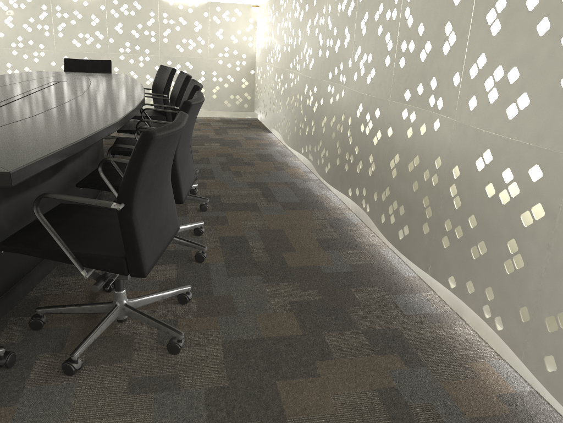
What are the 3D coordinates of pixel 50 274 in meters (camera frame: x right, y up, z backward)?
(-1.00, -0.27, -2.11)

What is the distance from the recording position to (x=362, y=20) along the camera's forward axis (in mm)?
2729

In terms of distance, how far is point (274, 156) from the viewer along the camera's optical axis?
4.51 m

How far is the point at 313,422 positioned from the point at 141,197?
0.81 meters

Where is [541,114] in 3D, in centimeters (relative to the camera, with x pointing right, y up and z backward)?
(74, 28, -140)

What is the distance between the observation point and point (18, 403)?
1377mm

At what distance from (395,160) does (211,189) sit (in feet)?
4.66

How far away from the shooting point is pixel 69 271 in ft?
7.04

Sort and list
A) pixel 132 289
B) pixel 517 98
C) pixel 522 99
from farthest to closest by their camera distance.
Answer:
pixel 132 289, pixel 522 99, pixel 517 98

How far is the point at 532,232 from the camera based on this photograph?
1454 millimetres

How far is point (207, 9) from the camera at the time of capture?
592 cm

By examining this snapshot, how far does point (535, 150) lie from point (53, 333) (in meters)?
1.68

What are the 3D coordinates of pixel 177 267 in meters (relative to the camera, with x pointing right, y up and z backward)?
(-0.48, -0.26, -2.24)

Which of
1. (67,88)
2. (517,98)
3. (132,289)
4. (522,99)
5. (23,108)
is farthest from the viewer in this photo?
(67,88)

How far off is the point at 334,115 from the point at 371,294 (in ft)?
5.07

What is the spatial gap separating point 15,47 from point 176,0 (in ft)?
6.38

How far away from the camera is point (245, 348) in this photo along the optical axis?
168cm

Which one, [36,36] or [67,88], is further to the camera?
[36,36]

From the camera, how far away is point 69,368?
149 centimetres

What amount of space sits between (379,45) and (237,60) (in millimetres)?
4000

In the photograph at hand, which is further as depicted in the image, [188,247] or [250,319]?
[188,247]

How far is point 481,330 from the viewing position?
6.00 ft

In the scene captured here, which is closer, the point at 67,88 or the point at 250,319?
the point at 250,319
